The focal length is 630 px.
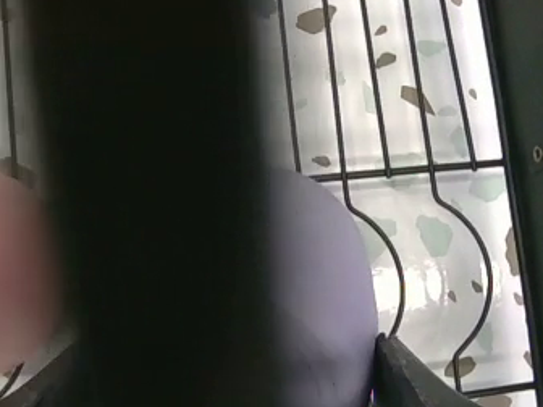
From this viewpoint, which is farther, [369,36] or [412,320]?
[369,36]

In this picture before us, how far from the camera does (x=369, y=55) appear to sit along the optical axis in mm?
280

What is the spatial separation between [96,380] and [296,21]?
198 millimetres

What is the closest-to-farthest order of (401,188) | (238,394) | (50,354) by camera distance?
(238,394), (50,354), (401,188)

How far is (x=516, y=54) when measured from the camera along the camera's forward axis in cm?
24.2

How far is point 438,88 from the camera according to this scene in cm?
28.0

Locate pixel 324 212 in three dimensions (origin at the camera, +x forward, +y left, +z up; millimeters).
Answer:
(134, -11, -2)

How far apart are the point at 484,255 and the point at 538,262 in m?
0.037

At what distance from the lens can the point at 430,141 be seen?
0.903 feet

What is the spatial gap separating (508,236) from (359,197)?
0.068 meters

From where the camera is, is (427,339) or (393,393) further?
(427,339)

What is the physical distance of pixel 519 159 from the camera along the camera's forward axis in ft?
0.803

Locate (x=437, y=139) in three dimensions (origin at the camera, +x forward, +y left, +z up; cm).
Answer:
(27.6, -7.2, 2.8)

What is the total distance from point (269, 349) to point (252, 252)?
0.020 meters

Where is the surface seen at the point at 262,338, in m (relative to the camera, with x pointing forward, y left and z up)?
(0.116, 0.002, -0.025)

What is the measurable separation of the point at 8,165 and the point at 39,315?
0.274ft

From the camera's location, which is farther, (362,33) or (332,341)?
(362,33)

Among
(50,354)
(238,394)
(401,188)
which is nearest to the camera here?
(238,394)

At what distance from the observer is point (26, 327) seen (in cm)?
19.7

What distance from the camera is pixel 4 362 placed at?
0.680 ft

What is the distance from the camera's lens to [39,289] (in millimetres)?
196

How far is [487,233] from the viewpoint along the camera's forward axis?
27.1 centimetres

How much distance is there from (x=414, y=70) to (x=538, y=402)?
0.148 m
